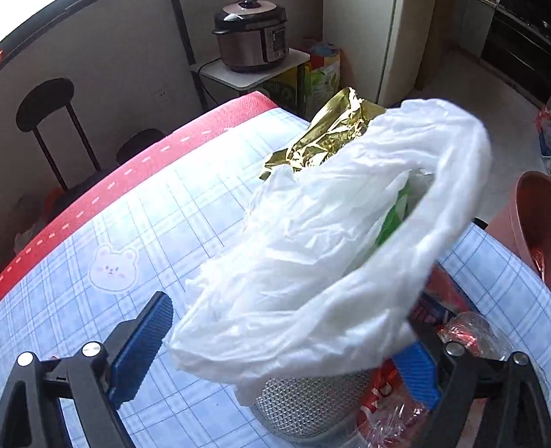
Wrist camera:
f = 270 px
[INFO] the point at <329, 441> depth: 5.9 inches.
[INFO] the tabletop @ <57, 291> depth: 8.6 inches.
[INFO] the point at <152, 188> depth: 10.8 inches.
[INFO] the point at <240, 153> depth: 11.3 inches.
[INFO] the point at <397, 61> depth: 43.2 inches.
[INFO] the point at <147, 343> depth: 3.2 inches.
